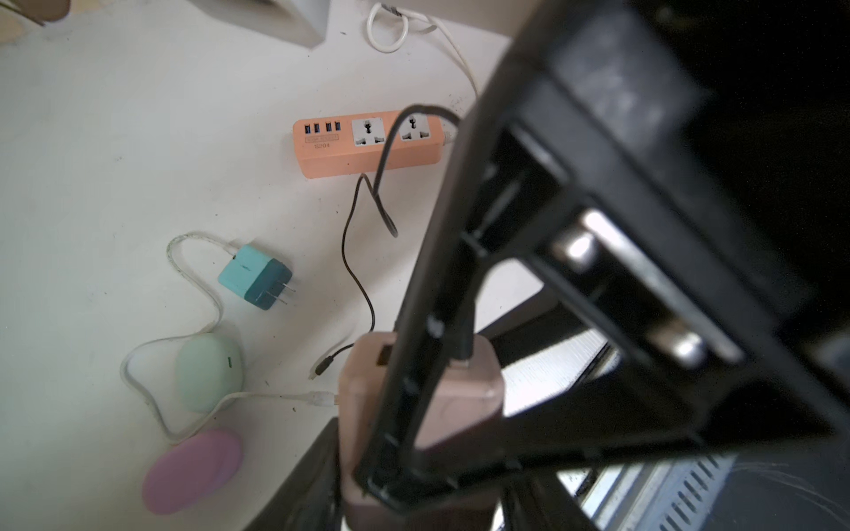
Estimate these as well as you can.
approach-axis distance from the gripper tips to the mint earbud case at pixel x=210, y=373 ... 110 millimeters
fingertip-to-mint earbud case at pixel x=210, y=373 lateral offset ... 168 millimeters to the left
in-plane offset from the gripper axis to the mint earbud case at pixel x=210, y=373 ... 168 millimeters to the left, 89 millimeters down
